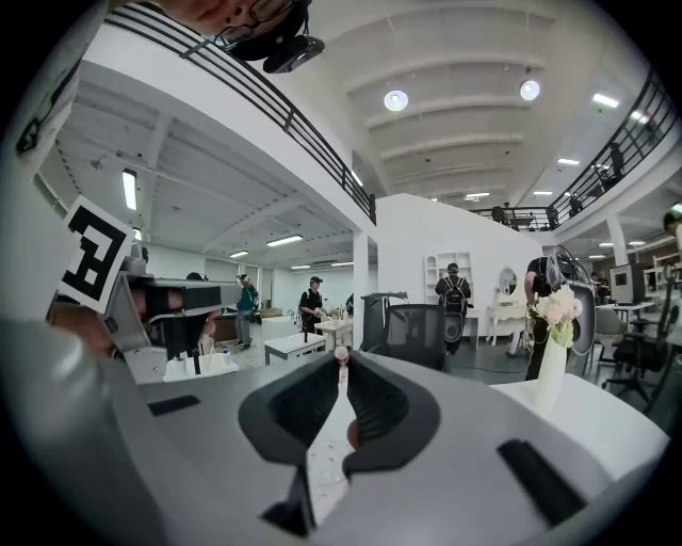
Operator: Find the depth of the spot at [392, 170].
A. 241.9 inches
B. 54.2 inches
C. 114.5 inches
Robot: A
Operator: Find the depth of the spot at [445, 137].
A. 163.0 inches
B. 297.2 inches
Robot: A
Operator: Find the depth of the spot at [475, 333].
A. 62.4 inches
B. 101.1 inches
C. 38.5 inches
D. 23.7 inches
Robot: B
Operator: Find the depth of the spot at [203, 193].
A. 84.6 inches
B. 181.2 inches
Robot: A
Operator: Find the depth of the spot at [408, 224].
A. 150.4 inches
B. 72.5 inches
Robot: A
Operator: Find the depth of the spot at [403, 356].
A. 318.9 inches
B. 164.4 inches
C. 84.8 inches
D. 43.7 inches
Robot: D
